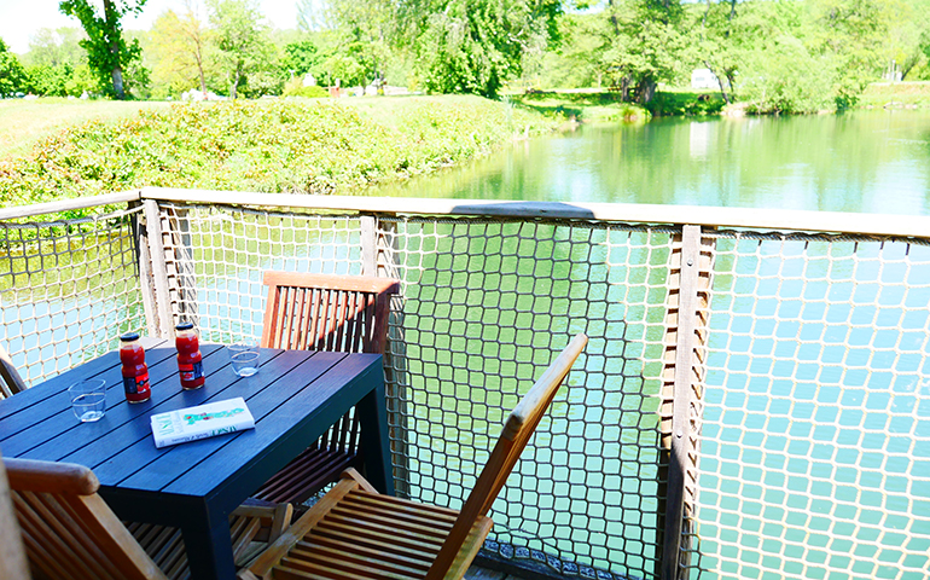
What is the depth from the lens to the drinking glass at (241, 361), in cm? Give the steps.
Opposite edges: (243, 340), (243, 377)
Actual size across the line of sight ≈ 9.7 cm
Apparent size = 377 − 340 = 37 px
Focal length ≈ 730 px
Distance from the camera = focal length × actual size ÷ apparent size = 730 × 9.7 ÷ 37 = 191.4 cm
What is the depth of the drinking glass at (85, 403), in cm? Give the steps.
Opposite edges: (87, 379), (87, 422)
Actual size across the line of sight ≈ 9.9 cm
Apparent size = 422 − 379 = 43 px
Distance from the camera = focal length × actual size ÷ apparent size = 730 × 9.9 ÷ 43 = 168.1 cm
